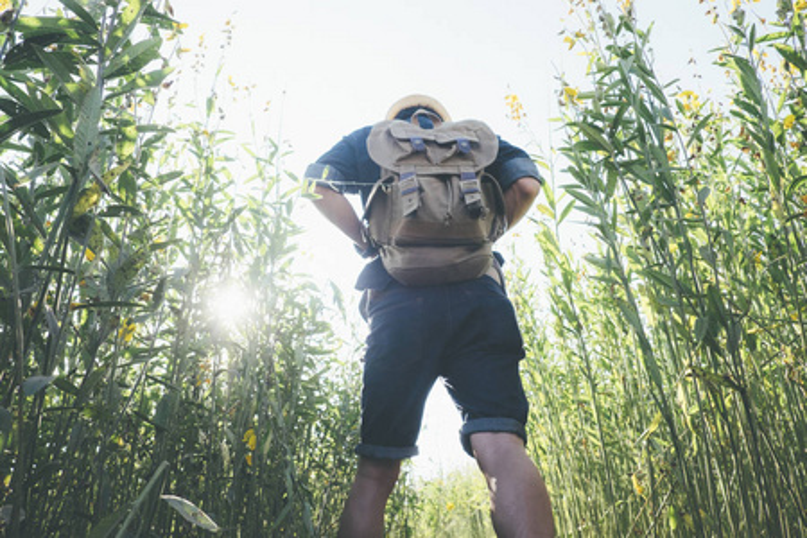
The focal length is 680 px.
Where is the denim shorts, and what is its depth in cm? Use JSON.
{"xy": [436, 352], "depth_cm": 205.1}
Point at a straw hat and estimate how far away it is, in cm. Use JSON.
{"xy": [418, 104], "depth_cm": 264.1}
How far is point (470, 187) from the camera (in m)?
2.058
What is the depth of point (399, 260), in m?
2.050
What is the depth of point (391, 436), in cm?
199.6
